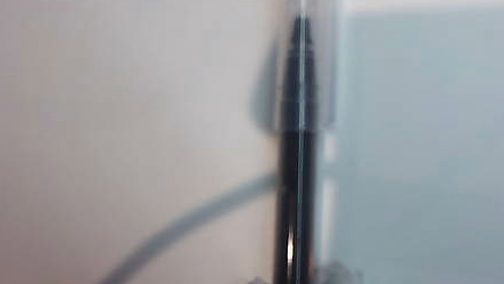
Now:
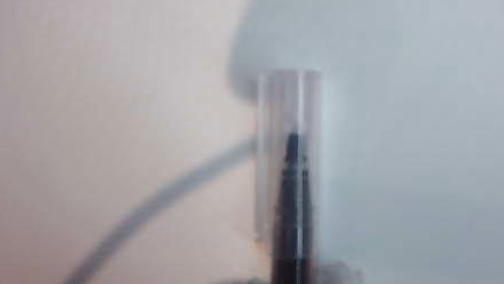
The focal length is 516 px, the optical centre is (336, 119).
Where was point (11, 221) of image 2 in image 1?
out of view
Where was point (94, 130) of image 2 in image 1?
[40, 46]
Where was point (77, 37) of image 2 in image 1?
out of view
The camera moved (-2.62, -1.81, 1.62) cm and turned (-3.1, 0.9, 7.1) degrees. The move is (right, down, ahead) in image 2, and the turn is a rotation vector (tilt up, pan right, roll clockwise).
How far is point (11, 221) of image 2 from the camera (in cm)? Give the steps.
In image 1: out of view, so can't triangulate
Estimated depth: about 11.4 cm
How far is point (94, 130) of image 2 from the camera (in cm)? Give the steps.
In image 1: (40, 46)
Lens distortion: small
Without the rotation = (40, 46) rotated by (3.1, -0.9, -7.1) degrees = (18, 55)
Parallax in x = 18 - 94 = -76 px
Pixels from centre = 18 - 336 = -318 px
Depth = (focal length * move right - pixels from centre * move ahead) / parallax = (516 * (-2.62) - (-318) * 1.62) / (-76) = (-1351.92 - (-515.16)) / (-76) = -836.76 / (-76) = 11.0 cm
